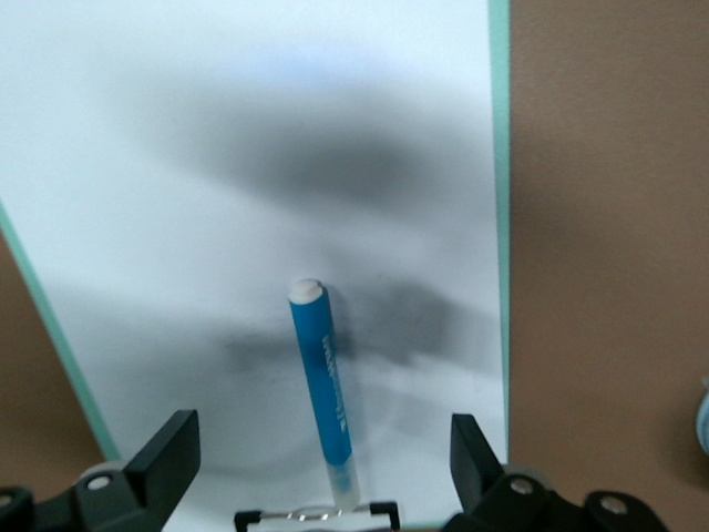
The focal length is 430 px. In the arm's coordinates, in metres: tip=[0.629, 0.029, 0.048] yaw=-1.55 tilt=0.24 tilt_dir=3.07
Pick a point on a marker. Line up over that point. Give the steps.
Marker: pixel (324, 382)
Going straight down, the gripper lands at: (334, 369)
Gap right in the picture ≈ -0.005 m
Gap up in the picture ≈ -0.007 m
Picture right, in the arm's axes = (cos(yaw), sin(yaw)) = (cos(-1.55), sin(-1.55)) = (0.021, -1.000)
Picture up, in the arm's axes = (-sin(yaw), cos(yaw)) = (1.000, 0.021)
Move = gap right * picture right + gap up * picture up = -0.005 * (0.021, -1.000) + (-0.007) * (1.000, 0.021) = (-0.007, 0.005) m
Target = tip + move = (0.629, 0.029) + (-0.007, 0.005) = (0.622, 0.034) m
Distance to move = sqrt((-0.007)^2 + 0.005^2) = 0.009 m
Lined up before moving (within 0.02 m)? 0.009 < 0.02, so yes
